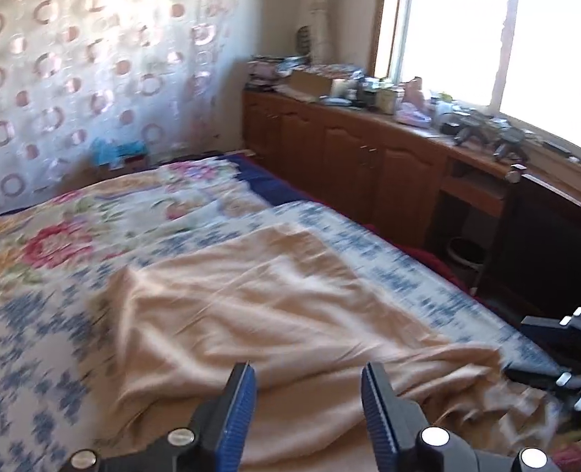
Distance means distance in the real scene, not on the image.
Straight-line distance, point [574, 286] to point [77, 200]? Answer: 64.7 in
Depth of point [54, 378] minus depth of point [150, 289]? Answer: -3.5 in
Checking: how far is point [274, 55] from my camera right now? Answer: 85.9 in
